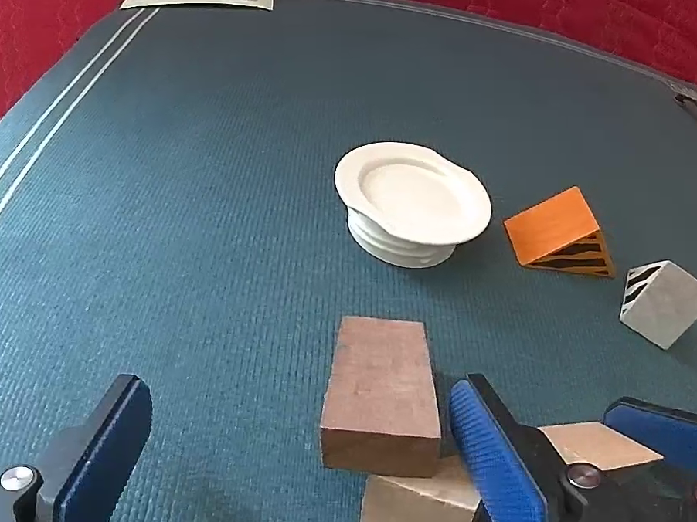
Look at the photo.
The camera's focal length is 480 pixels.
Question: If tape were laid horizontally from the left edge of the picture, which would it reach only using more tape, the orange prism at column 552, row 222 or the wooden cube at column 418, row 520?
Answer: The orange prism

Question: In standard pixel coordinates, does the orange prism at column 552, row 222 have a larger x-coordinate than the wooden cube at column 418, row 520?
Answer: Yes

Question: If someone at the camera is told to take the rightmost of the two, which do they pick, the grey prism at column 669, row 300 or the long brown block at column 382, row 390?
Answer: The grey prism

Question: Counting sideways only, which of the long brown block at column 382, row 390 or the grey prism at column 669, row 300 sits farther from the left side of the frame?
Answer: The grey prism

